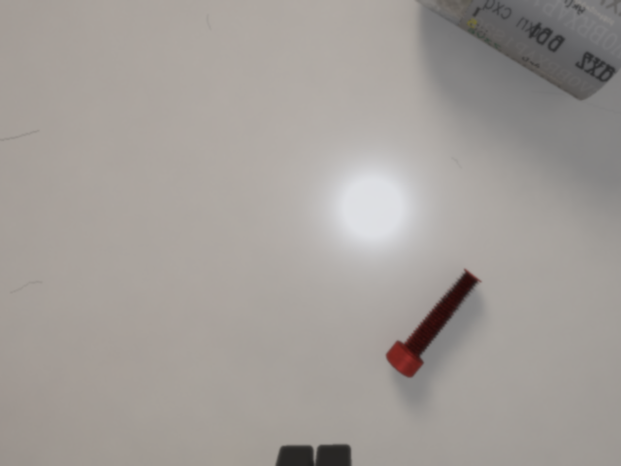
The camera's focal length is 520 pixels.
Input: how about pixel (36, 169), is it farther than 8cm from the camera
(1) Yes
(2) No
Output: (1)
Input: Need depth of the bolt at (429, 327) from the camera.
(1) 29cm
(2) 14cm
Output: (2)
Input: What is the distance between the camera and pixel (24, 449)?
(1) 16cm
(2) 32cm
Output: (1)
Input: Does pixel (42, 86) sit beyond the 10cm mark from the camera?
(1) Yes
(2) No
Output: (1)
Input: Depth reading at pixel (126, 303)?
(1) 4cm
(2) 2cm
(3) 15cm
(4) 8cm
Output: (3)
Input: i need the depth for pixel (181, 52)
(1) 5cm
(2) 14cm
(3) 8cm
Output: (2)
Input: Roughly how far is the bolt at (429, 327) from pixel (181, 52) in the actual scene?
(1) 10cm
(2) 6cm
Output: (1)
Input: What is the Euclidean distance between pixel (24, 449) and pixel (561, 318)?
(1) 16cm
(2) 65cm
(3) 32cm
(4) 8cm
Output: (1)
